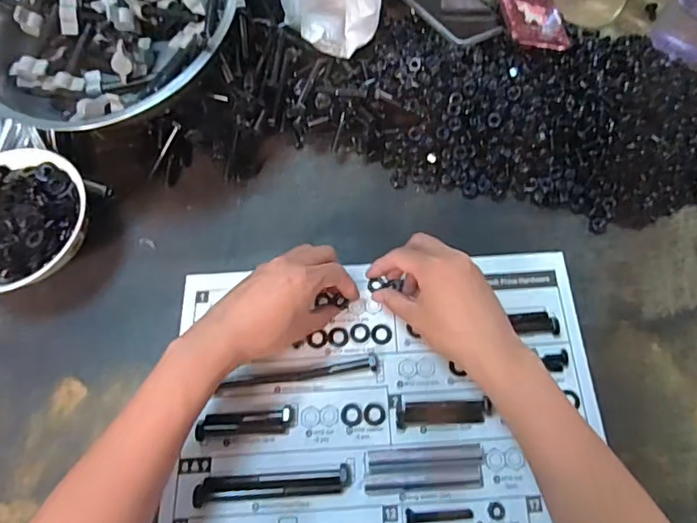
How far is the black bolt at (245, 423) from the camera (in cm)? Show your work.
Edge pixels: (194, 429), (294, 418)
Physical size ≈ 8.8 cm
Size in pixels = √((294 - 194)² + (429 - 418)²) = 101 px
Focal length ≈ 520 px
Depth = focal length · physical size / size in pixels = 520 · 8.8 / 101 = 45.3 cm
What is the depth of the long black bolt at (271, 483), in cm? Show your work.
Edge pixels: (193, 493), (350, 478)
Physical size ≈ 13.1 cm
Size in pixels = √((350 - 193)² + (493 - 478)²) = 158 px
Depth = focal length · physical size / size in pixels = 520 · 13.1 / 158 = 43.1 cm
